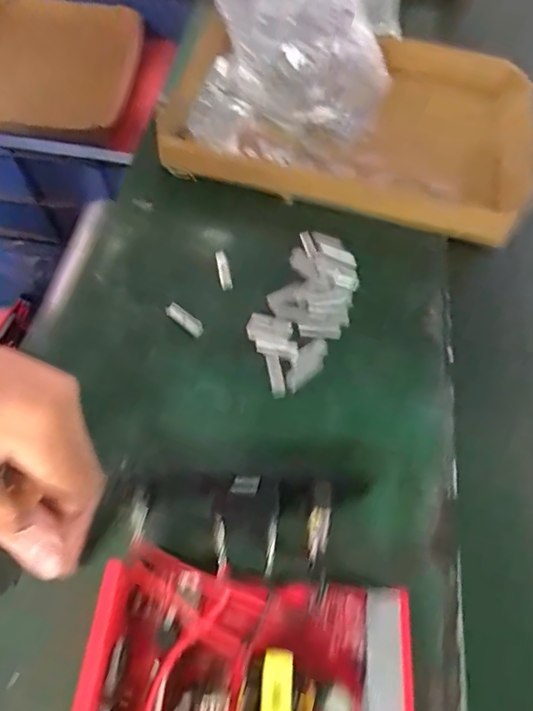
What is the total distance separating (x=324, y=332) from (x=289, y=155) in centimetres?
18.5

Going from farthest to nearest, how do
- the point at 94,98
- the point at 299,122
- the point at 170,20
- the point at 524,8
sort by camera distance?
the point at 524,8, the point at 94,98, the point at 170,20, the point at 299,122

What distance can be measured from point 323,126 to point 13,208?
0.55m

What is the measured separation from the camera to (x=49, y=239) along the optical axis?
80.9cm

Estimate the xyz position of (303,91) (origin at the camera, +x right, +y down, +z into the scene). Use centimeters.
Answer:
(3.2, -22.9, 40.5)

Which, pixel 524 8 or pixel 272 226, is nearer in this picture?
pixel 272 226

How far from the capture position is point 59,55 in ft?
2.60

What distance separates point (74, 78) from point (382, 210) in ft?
2.26

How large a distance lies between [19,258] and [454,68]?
0.74 m

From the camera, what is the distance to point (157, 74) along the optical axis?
0.75 meters

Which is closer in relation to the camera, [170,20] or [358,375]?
[358,375]

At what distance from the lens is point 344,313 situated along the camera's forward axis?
35.6 centimetres

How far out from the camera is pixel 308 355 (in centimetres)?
33.4

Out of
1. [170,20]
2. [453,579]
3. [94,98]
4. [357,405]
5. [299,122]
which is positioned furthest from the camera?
[94,98]

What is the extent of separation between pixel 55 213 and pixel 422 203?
58.7 cm

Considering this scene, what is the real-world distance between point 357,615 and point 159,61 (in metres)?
0.82

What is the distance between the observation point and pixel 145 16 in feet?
2.40

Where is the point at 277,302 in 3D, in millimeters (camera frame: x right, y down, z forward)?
(9, -41, 357)

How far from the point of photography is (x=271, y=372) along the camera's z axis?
12.93 inches

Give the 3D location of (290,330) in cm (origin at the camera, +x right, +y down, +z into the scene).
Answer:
(1.8, -1.9, 34.6)

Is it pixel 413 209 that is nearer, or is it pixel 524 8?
pixel 413 209

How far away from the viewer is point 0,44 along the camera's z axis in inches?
30.81

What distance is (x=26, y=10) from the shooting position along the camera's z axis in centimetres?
75.3
